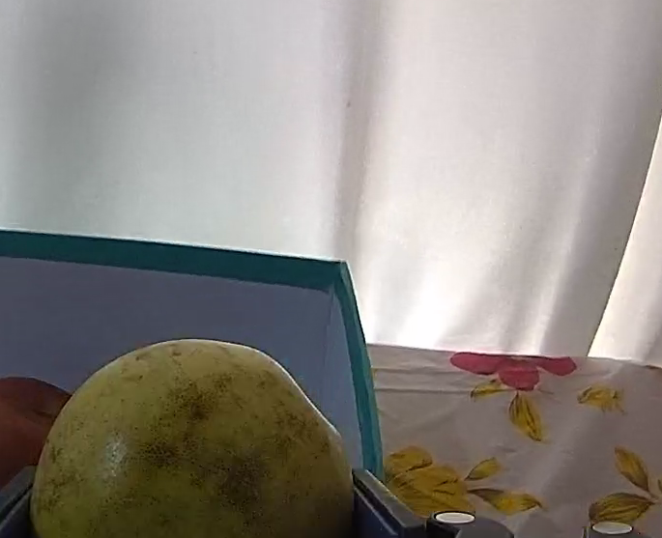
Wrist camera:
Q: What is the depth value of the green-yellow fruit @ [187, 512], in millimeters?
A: 97 mm
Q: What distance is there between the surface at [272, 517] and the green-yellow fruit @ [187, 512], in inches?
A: 0.5 in
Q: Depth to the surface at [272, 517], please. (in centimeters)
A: 10.2 cm
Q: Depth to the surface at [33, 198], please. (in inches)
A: 15.9 in
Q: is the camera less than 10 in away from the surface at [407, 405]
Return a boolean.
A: False
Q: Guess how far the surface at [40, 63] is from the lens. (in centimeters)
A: 36.5 cm
